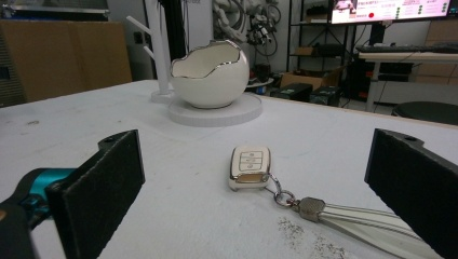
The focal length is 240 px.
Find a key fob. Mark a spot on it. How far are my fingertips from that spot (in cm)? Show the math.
Where the fingertips would meet: at (247, 142), depth ≈ 11.2 cm
Key fob: at (250, 163), depth ≈ 22.4 cm
Ahead = object depth - fingertip depth = 22.4 - 11.2 = 11.2 cm
Right of the fingertips ≈ 1.1 cm
Down from the fingertips ≈ 2.6 cm
Straight-line distance = sqrt(ahead^2 + right^2 + down^2) = sqrt(11.2^2 + 1.1^2 + 2.6^2) = 11.6 cm
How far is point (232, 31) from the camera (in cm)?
271.9
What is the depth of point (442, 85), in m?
1.40
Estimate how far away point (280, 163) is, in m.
0.25
